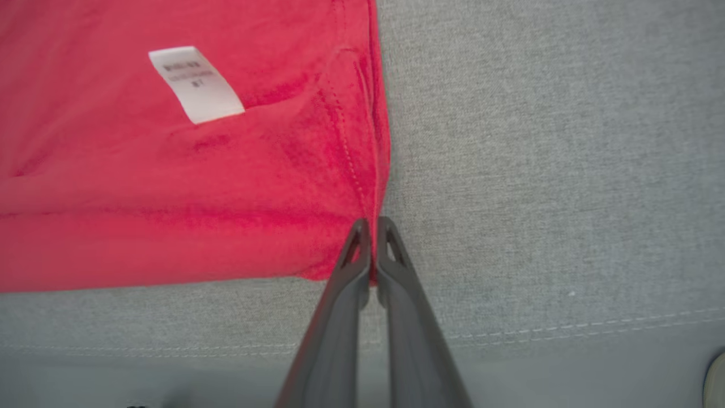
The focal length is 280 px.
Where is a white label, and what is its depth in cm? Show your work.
Position in the image: (210, 101)
Opposite edges: (173, 48), (220, 117)
Span in pixels = sqrt((220 - 173)**2 + (117 - 48)**2) = 83 px
True span ~ 3.6 cm
Depth = focal length * true span / span in pixels = 280 * 3.6 / 83 = 12.1 cm
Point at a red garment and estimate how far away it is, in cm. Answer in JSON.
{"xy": [152, 200], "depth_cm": 14.4}
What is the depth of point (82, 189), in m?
0.147
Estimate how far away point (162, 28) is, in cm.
14.9
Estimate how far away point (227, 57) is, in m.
0.143
